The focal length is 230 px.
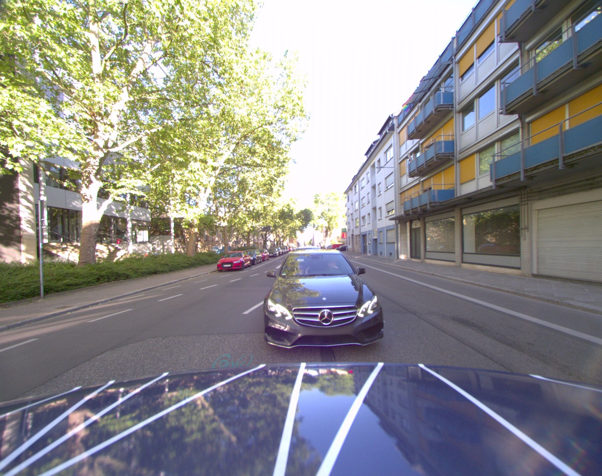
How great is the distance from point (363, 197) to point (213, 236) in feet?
137

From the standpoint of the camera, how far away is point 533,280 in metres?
8.58

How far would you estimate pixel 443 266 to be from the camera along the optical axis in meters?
14.4

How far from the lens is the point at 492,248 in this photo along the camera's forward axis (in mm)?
16564

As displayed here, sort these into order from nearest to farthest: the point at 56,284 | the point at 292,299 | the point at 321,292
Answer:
the point at 292,299 < the point at 321,292 < the point at 56,284

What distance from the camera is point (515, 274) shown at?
9.41 meters

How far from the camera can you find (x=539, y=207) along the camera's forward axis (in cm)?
848

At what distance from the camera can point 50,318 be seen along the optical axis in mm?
6071

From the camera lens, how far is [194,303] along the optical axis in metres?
7.29

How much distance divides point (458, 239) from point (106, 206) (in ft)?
60.1

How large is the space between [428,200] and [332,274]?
11397 millimetres

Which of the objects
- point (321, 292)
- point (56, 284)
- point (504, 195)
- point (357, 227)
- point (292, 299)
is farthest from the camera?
point (357, 227)

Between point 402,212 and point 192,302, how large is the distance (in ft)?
62.2

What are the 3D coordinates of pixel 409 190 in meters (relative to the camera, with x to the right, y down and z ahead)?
(9.04, -3.93, 19.15)

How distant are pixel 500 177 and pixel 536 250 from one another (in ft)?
10.2

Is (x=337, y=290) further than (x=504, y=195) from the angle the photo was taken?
No

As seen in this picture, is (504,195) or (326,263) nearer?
(326,263)

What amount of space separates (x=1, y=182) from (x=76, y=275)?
9.67 metres

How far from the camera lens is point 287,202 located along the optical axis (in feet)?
122

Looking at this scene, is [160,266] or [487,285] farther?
[160,266]

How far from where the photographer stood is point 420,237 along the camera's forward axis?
686 inches

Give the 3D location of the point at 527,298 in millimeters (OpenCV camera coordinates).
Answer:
(6619, 1758, 6536)

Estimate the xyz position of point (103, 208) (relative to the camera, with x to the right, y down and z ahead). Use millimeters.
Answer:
(-9123, -1317, 10801)
